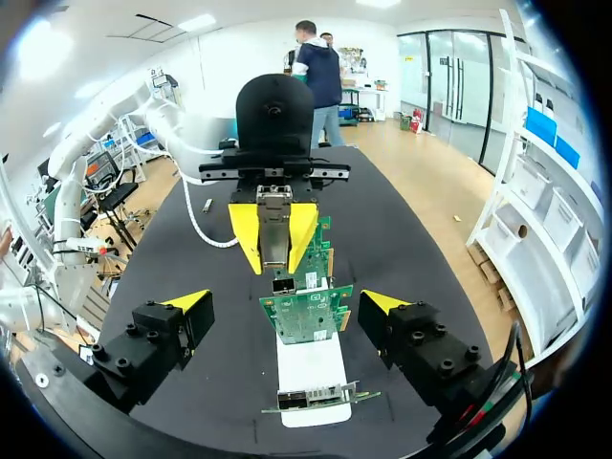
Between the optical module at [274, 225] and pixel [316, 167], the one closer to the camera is the optical module at [274, 225].
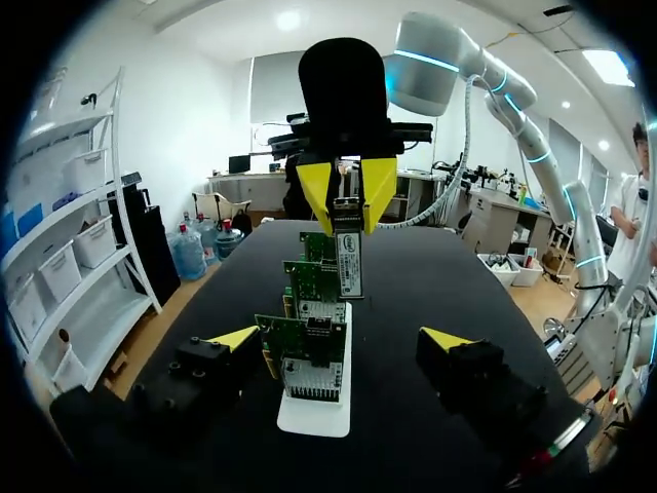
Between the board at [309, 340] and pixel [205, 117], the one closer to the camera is the board at [309, 340].
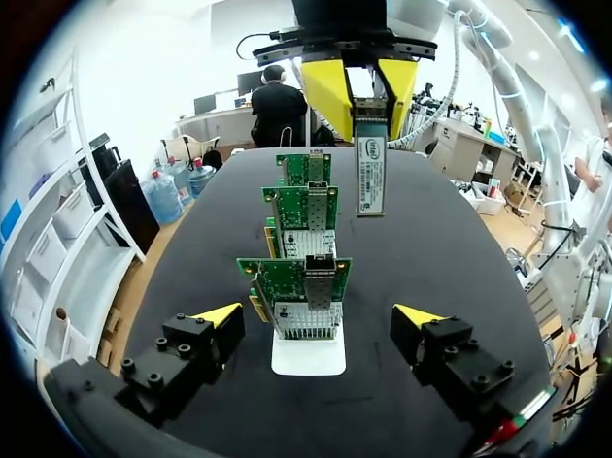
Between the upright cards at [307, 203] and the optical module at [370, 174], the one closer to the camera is the optical module.
